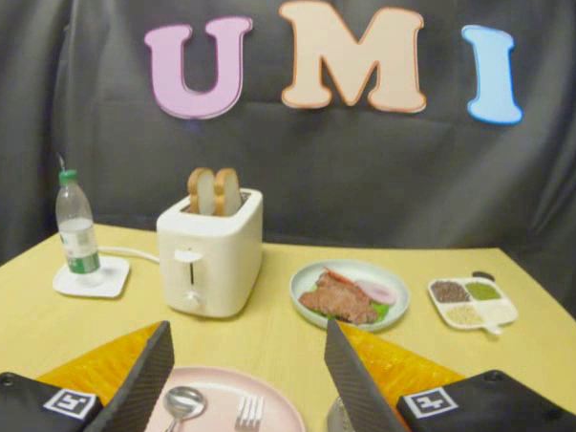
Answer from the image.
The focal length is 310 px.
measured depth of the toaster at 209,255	16 inches
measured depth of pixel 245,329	17 inches
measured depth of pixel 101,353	4 inches
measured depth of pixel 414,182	27 inches
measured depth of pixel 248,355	15 inches
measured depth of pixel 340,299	17 inches
